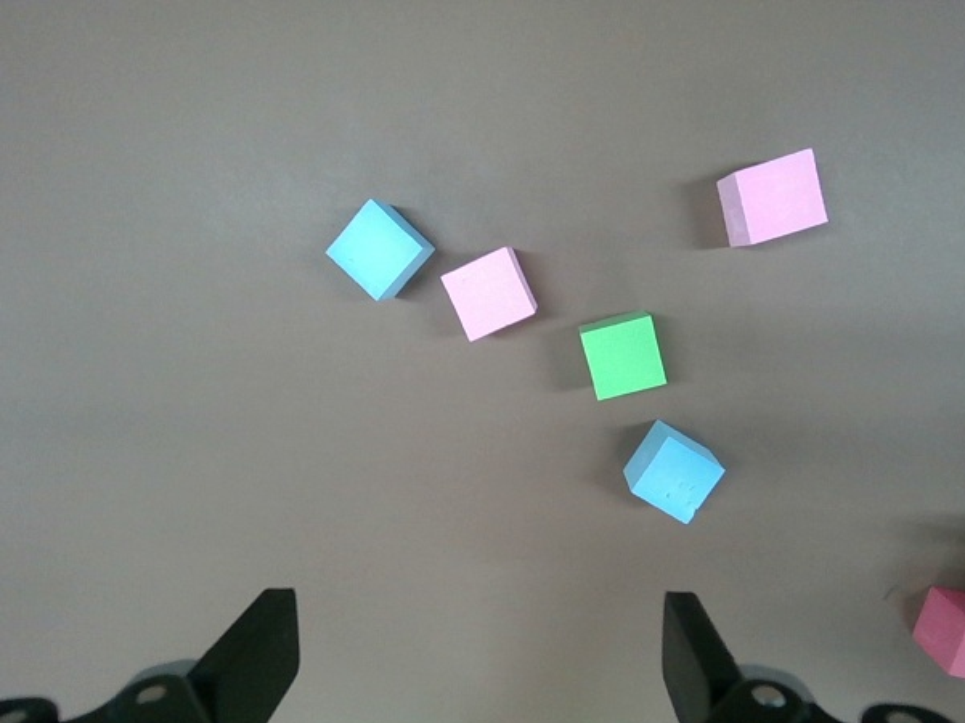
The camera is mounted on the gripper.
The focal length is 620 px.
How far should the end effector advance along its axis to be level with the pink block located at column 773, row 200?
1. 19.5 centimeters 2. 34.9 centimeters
2. 34.9 centimeters
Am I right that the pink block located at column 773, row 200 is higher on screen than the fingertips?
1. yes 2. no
1. yes
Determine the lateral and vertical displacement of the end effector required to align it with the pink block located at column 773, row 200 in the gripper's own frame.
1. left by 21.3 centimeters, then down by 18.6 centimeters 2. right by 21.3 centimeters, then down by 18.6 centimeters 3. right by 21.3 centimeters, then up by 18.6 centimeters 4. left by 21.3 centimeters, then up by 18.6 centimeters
3. right by 21.3 centimeters, then up by 18.6 centimeters
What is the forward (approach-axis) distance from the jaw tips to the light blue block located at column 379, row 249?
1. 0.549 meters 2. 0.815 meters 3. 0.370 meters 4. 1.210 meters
3. 0.370 meters
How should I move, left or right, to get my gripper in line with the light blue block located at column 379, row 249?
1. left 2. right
1. left
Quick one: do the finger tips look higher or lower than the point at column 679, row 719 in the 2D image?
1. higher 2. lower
1. higher
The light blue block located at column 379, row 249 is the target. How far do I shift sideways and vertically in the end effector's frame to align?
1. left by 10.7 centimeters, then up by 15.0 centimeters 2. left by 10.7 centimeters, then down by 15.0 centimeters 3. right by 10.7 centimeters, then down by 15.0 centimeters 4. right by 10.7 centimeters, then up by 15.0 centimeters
1. left by 10.7 centimeters, then up by 15.0 centimeters
